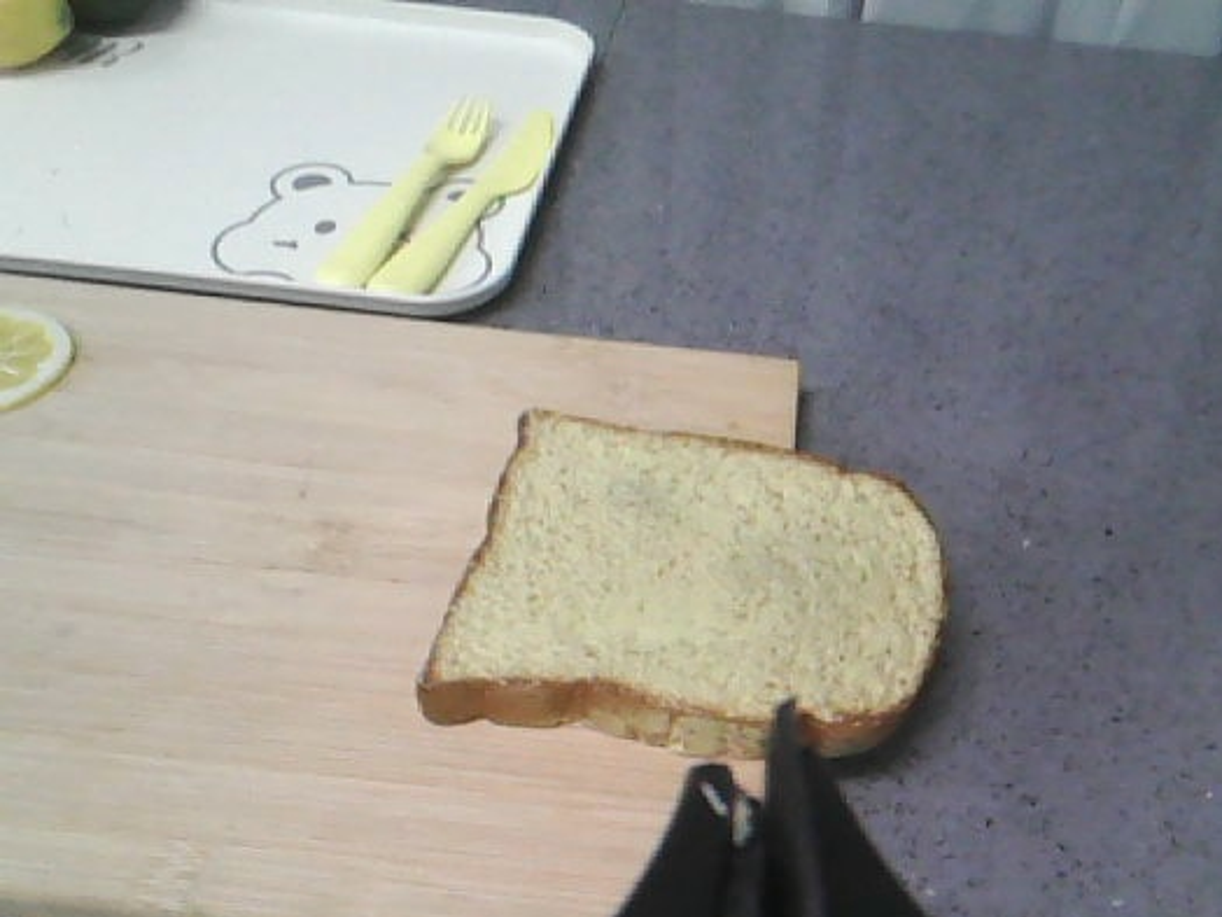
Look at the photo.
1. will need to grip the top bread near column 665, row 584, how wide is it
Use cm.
13.9 centimetres.
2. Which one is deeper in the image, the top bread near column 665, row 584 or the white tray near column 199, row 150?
The white tray.
